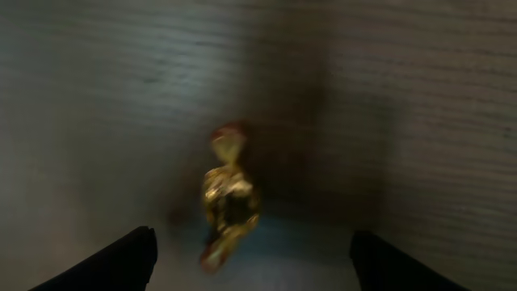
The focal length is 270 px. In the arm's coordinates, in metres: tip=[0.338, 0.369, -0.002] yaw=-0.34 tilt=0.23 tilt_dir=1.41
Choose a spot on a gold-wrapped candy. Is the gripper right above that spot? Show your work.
Gold-wrapped candy: at (228, 203)
Spot straight below the gripper: (258, 219)
Offset right in the picture ≈ -0.010 m
Offset up in the picture ≈ 0.012 m
Picture right, in the arm's axes = (cos(yaw), sin(yaw)) = (cos(-0.34), sin(-0.34)) = (0.943, -0.333)
Picture up, in the arm's axes = (-sin(yaw), cos(yaw)) = (0.333, 0.943)
Move = offset right × picture right + offset up × picture up = -0.010 × (0.943, -0.333) + 0.012 × (0.333, 0.943) = (-0.005, 0.015) m
Goal = tip + move = (0.338, 0.369) + (-0.005, 0.015) = (0.333, 0.384) m
Length of the move = √((-0.005)² + 0.015²) = 0.016 m
Lined up (within 0.02 m)? 0.016 < 0.02, so yes
